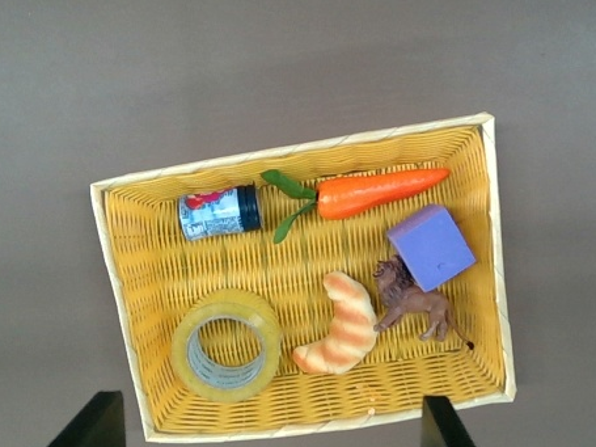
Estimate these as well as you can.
Query: how far left-right is the yellow basket at (164, 273) relative to the hand
Report lengths in cm. Digits only. Count left as positive.
Result: 14.7
Query: Does the tape at (219, 383) lie on the left-hand or right-hand side of the gripper?
Result: left
Query: what's the side-to-side gap from the fingers to the croissant at (353, 334)
Report lengths in cm. Digits only. Count left as positive.
Result: -5.8
Query: 50 cm forward along the gripper axis — would that still leave it short of the croissant at (353, 334)? Write 1 for yes and 0 for no.
Result: 0
